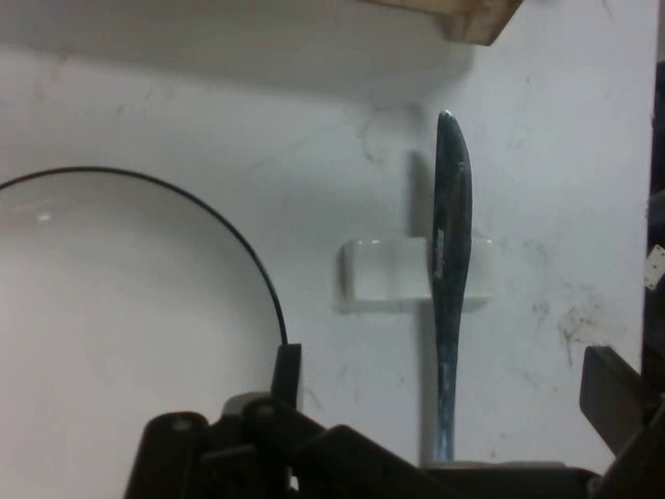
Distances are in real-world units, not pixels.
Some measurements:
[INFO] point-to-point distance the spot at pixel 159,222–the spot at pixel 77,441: 0.111m
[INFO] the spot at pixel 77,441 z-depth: 0.301m
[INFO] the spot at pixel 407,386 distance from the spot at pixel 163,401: 0.121m
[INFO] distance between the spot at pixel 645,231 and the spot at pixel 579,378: 0.089m
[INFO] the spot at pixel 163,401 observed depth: 0.307m
